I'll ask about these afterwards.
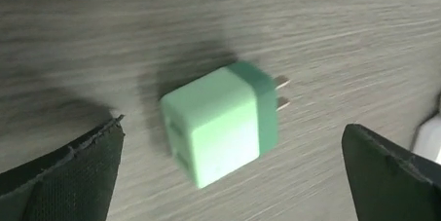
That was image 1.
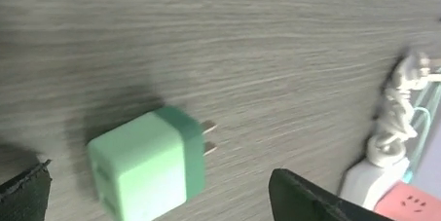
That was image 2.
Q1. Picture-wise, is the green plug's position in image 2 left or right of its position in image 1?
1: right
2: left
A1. 2: left

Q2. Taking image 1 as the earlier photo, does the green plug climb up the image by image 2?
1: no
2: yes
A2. 1: no

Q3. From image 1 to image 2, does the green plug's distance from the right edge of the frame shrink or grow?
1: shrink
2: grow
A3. 2: grow

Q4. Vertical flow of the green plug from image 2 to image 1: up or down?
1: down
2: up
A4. 2: up

